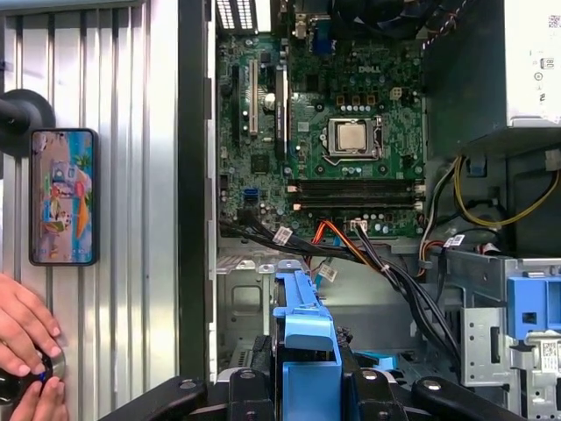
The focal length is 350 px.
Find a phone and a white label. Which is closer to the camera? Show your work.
Phone: at (63, 153), depth ≈ 41.2 cm
White label: at (283, 234), depth ≈ 33.8 cm
Comparison: 33.8 < 41.2
Closer to the camera: white label
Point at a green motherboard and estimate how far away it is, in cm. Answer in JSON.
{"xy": [347, 161], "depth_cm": 41.2}
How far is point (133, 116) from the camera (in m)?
0.427
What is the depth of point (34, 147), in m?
0.412
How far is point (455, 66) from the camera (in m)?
0.354
